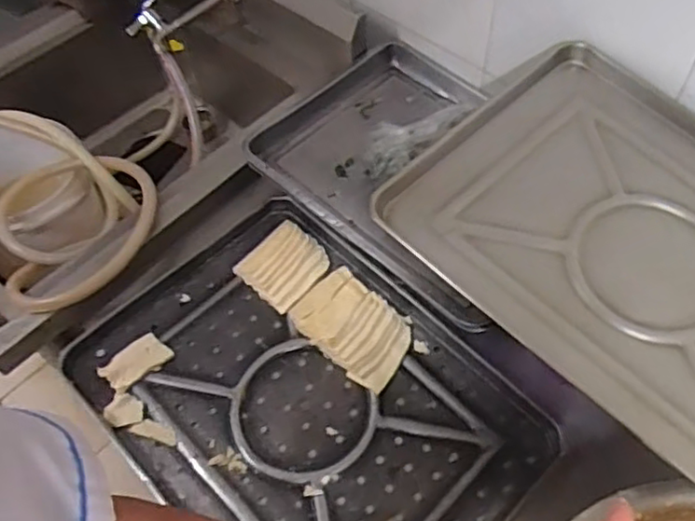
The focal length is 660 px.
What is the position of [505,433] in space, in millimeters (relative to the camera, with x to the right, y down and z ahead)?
(209, 228, 861)

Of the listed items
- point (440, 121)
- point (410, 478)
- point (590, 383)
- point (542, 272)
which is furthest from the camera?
point (440, 121)

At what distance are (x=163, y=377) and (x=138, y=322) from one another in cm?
9.3

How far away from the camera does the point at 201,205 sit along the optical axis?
102.8 centimetres

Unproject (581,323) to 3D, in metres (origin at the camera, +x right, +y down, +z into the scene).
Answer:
(0.264, 0.071, 0.725)

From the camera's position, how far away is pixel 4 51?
1.200m

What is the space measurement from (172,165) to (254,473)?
0.780 metres

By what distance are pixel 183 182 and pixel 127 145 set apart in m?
0.420

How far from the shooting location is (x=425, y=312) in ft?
3.031

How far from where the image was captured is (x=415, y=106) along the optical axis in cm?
113.2

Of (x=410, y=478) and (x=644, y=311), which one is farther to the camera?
(x=410, y=478)

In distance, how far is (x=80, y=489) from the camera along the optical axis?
0.412 metres

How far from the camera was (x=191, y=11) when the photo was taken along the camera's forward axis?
1.197m

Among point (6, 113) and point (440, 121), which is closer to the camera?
point (440, 121)

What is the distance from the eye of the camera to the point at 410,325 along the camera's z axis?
94.0 centimetres

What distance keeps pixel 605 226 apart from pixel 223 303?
1.777ft

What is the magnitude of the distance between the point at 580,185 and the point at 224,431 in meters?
0.562

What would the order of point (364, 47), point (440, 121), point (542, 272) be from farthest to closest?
point (364, 47), point (440, 121), point (542, 272)

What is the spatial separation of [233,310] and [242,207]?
171mm

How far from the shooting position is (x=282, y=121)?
41.82 inches

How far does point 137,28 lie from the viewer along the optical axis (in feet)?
3.791

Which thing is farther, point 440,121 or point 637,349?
point 440,121

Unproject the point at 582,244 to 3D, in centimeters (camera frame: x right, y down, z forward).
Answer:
(28.6, -2.0, 77.9)
